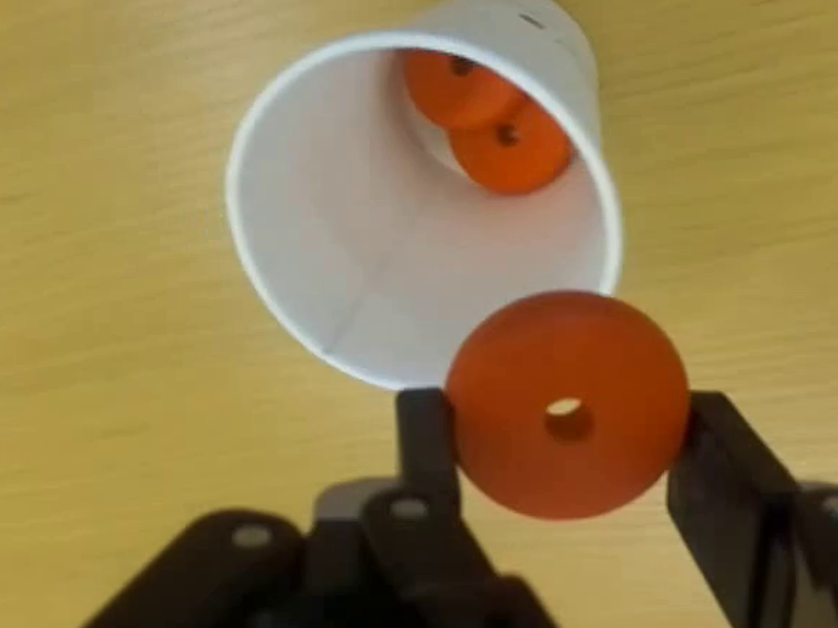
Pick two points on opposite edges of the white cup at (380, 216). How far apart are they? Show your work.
Physical size ≈ 8.9 cm
Edges: (244, 268), (600, 133)
Size in pixels = √((600 - 244)² + (268 - 133)²) = 381 px
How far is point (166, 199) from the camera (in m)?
0.381
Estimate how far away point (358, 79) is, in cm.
28.2
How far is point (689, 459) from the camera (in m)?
0.161
